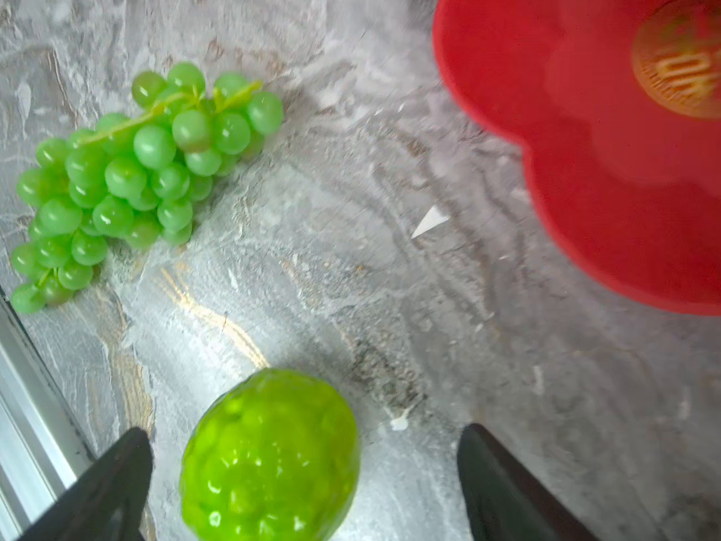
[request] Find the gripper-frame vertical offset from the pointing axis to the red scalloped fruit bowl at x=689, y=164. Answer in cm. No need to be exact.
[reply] 4 centimetres up
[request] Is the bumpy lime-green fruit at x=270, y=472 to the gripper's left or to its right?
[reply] left
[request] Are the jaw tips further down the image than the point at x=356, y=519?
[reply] no
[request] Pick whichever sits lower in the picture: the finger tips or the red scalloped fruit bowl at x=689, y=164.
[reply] the finger tips
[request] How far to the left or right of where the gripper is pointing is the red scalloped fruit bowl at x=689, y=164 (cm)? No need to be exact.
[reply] 17 centimetres right
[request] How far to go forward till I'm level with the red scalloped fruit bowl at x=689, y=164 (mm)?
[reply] 104 millimetres
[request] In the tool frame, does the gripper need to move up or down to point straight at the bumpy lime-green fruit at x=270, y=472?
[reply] down
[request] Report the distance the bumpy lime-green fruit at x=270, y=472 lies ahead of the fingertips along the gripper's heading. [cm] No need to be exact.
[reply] 2 centimetres
